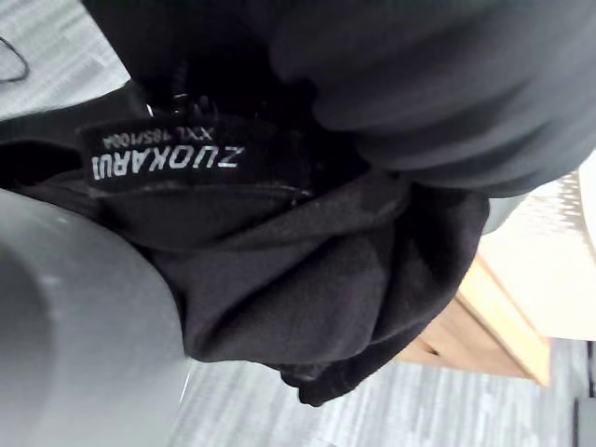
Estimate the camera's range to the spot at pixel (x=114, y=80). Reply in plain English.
60.0 cm.
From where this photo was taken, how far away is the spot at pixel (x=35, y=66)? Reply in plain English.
52.0 cm or so.
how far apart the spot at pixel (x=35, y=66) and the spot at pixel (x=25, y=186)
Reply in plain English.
Looks like 67.8 cm.
